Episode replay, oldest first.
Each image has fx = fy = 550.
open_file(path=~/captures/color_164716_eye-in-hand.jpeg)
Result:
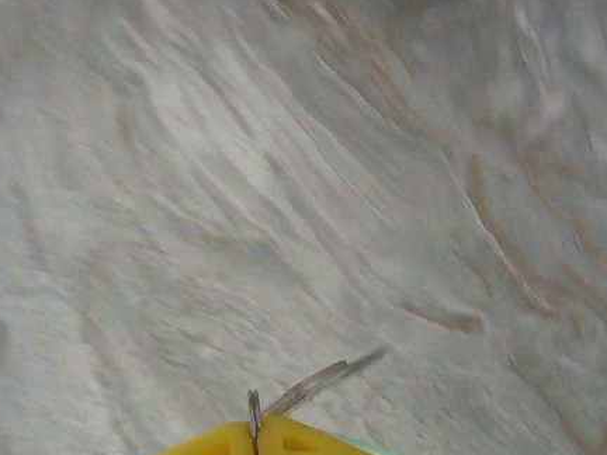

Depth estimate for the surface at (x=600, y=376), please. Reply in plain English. Maybe 6.1 inches.
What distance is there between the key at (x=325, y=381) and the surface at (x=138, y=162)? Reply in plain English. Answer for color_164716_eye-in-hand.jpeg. Best guess: 4.3 inches.
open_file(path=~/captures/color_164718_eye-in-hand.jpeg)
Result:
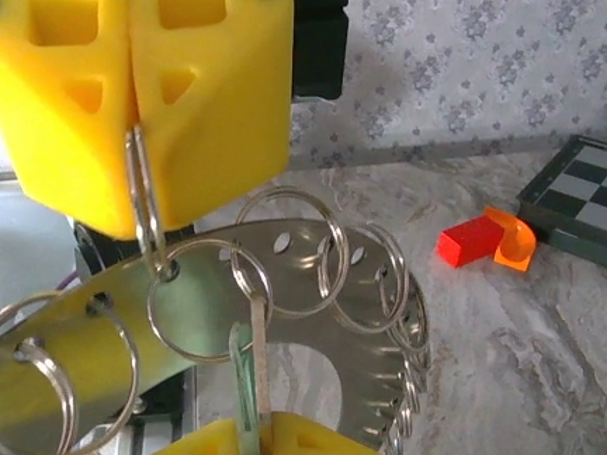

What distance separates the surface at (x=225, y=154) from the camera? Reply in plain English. It's roughly 3.2 inches from the lens.
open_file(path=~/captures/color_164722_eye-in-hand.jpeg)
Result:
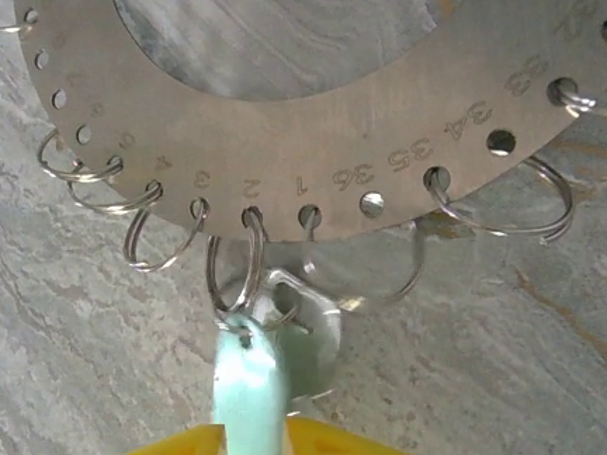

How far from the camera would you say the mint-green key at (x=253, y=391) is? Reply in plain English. The camera is 3.9 inches from the mint-green key at (x=253, y=391).
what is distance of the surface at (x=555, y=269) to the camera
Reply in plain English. It's 3.9 inches away.
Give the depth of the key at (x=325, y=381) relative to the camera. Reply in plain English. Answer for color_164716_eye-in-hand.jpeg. The depth is 6.9 inches.
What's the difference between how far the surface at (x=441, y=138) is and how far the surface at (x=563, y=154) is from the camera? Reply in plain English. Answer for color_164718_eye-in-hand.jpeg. by 4.9 inches
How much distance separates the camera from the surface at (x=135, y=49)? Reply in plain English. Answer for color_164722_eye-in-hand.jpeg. About 4.6 inches.
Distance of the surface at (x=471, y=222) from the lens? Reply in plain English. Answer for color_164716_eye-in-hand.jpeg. The depth is 6.8 inches.
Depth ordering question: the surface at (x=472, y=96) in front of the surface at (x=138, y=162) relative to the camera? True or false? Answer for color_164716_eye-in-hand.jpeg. true
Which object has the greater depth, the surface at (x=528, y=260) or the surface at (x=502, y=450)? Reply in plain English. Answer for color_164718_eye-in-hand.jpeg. The surface at (x=528, y=260) is deeper.
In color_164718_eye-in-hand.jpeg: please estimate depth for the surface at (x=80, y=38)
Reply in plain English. Approximately 3.3 inches.
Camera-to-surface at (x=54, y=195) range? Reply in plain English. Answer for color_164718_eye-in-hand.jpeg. Approximately 3.4 inches.
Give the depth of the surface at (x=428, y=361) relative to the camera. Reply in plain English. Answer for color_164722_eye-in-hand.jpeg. 4.2 inches.
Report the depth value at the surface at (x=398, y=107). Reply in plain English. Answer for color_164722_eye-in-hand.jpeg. Roughly 4.1 inches.
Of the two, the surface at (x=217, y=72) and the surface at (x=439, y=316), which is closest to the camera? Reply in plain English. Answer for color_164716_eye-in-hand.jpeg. The surface at (x=439, y=316) is closer to the camera.
